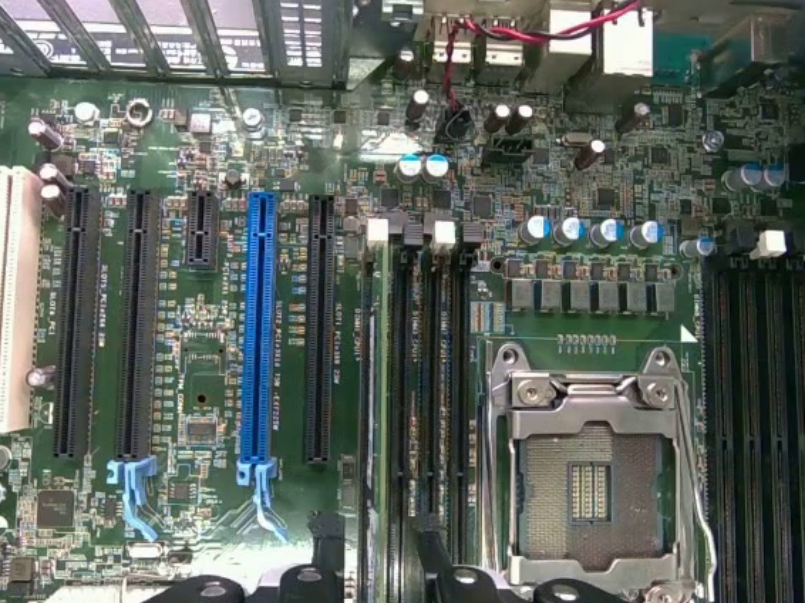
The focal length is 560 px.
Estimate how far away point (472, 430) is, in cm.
19.5
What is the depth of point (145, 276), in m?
0.191
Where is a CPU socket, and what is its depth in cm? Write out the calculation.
Position in the image: (593, 475)
Edges: (481, 473), (695, 479)
Apparent size = √((695 - 481)² + (479 - 473)²) = 214 px
Actual size ≈ 7.7 cm
Distance from the camera = focal length × actual size / apparent size = 560 × 7.7 / 214 = 20.1 cm
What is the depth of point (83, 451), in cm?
18.6
